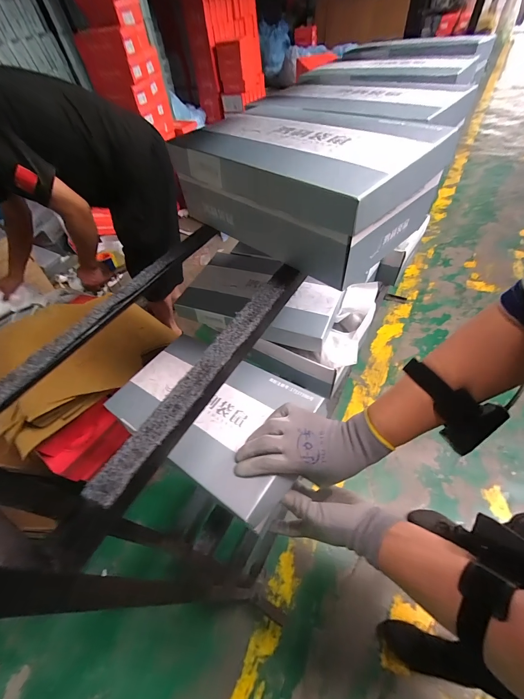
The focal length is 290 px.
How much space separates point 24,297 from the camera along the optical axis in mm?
1369

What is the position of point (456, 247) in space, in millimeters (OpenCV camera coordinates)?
(1406, -741, 2095)

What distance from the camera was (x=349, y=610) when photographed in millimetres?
932

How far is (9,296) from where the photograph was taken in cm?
133.5

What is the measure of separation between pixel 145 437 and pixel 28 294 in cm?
155.7

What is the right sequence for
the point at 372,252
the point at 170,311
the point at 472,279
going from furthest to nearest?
the point at 472,279 → the point at 170,311 → the point at 372,252

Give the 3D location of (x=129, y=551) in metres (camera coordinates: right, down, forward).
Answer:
(-0.285, 0.434, 0.622)

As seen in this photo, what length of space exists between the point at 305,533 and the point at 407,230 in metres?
0.442

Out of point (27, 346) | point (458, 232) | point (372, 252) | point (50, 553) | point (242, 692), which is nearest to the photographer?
point (50, 553)

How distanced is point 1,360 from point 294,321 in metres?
1.002

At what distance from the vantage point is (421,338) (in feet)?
5.127

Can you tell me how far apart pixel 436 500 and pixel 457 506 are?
0.072m

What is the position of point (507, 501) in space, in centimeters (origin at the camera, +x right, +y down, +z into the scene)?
(92.0, 56.9, 108.7)

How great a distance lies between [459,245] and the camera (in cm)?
211.4

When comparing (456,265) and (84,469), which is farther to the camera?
(456,265)

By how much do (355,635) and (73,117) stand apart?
184.8cm

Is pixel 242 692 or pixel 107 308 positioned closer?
pixel 107 308

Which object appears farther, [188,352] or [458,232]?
[458,232]

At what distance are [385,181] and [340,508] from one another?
383mm

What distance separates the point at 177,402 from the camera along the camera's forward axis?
27.0 centimetres

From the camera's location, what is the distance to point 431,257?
2069 millimetres

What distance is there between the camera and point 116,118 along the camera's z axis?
3.209ft

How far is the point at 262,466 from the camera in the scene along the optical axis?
356 mm
